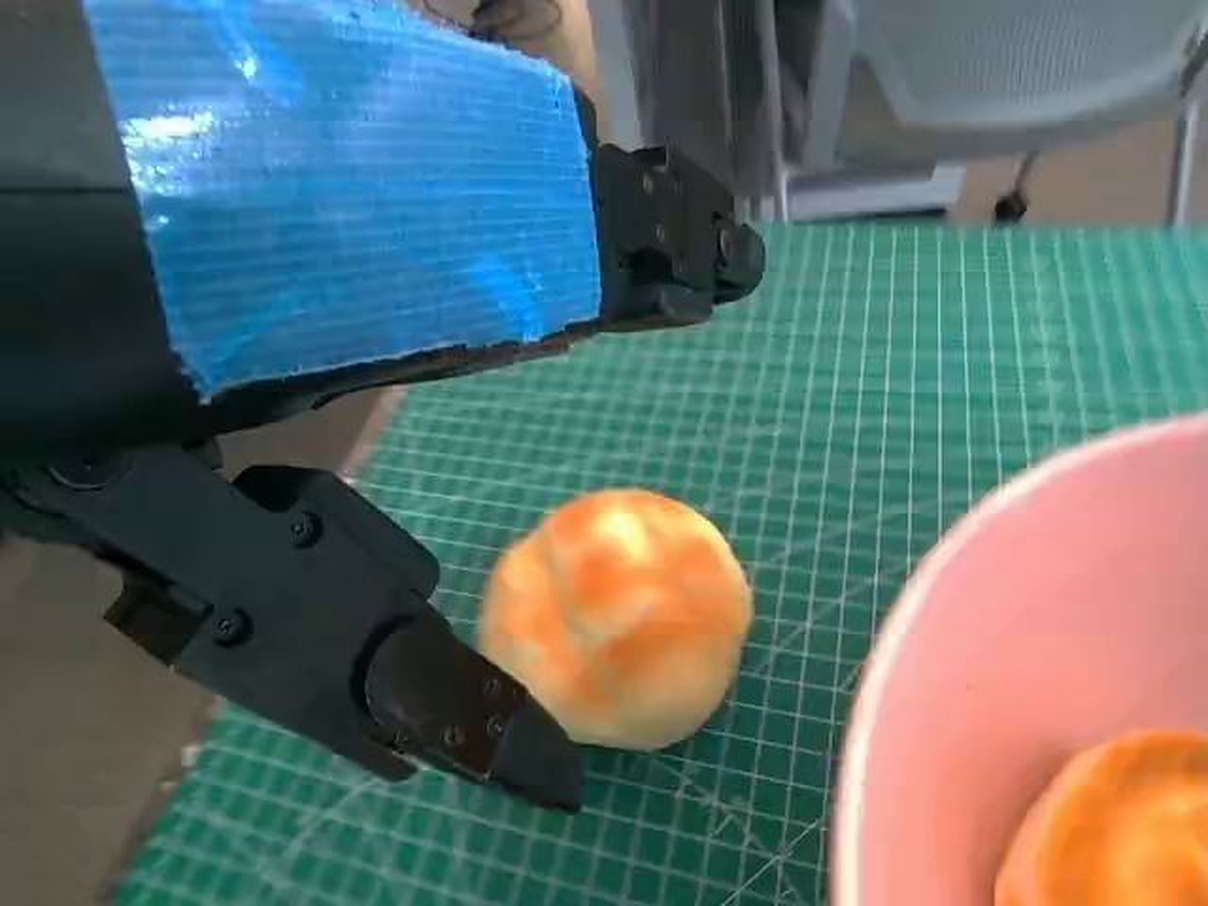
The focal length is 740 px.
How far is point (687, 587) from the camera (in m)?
0.192
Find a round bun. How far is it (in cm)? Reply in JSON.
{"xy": [612, 612], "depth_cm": 18.7}
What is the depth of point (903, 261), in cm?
32.0
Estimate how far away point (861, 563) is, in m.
0.236
